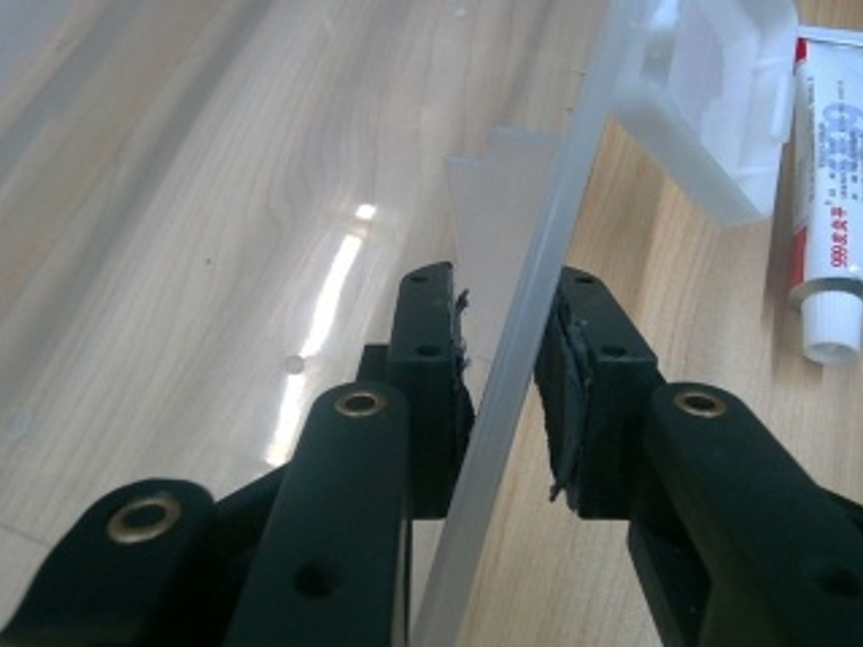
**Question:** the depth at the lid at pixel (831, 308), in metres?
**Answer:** The lid at pixel (831, 308) sits about 0.157 m away.

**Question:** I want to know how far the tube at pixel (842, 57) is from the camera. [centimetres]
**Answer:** Looks like 20.1 cm.

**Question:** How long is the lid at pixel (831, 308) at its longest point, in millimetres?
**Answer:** I'd guess 19 mm.

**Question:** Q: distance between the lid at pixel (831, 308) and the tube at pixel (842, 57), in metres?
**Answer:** The distance is about 0.103 m.

